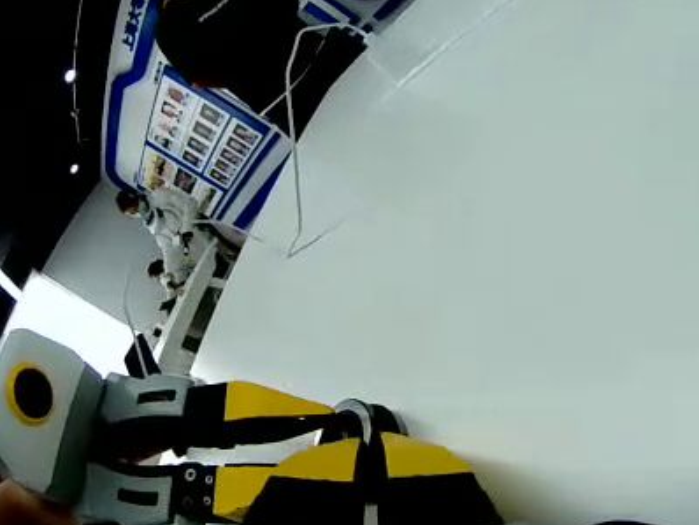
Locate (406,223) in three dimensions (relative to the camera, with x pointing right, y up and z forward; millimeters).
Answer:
(35, 24, 224)

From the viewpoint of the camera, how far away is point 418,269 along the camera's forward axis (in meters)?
0.187

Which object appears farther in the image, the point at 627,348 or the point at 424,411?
the point at 424,411

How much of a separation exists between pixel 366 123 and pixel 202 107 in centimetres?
273.1

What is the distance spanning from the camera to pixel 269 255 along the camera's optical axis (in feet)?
1.698

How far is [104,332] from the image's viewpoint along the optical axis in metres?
3.224

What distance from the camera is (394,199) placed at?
0.259 m

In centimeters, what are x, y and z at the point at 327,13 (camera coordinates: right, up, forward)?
(-14.9, 145.9, 182.9)

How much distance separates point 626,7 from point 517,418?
222 millimetres

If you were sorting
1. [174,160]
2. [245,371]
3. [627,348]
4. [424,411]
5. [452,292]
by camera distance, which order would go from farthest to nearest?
[174,160]
[245,371]
[452,292]
[424,411]
[627,348]

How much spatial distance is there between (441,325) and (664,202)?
0.100m

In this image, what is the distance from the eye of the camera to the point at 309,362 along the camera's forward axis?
23.9 centimetres

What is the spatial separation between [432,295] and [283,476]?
111 millimetres

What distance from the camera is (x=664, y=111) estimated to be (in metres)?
0.093

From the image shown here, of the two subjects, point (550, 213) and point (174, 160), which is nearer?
point (550, 213)

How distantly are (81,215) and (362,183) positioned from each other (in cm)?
440.6

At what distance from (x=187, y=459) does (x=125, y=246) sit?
393.8cm

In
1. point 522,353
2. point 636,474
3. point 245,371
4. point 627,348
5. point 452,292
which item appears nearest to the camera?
point 636,474

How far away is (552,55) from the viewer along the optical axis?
0.174 meters

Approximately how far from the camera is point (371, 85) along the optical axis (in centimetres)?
57.7

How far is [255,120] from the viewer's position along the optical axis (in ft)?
8.840

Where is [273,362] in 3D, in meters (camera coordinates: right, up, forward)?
(-0.064, -0.083, 0.297)

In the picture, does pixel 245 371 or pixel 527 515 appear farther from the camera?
pixel 245 371
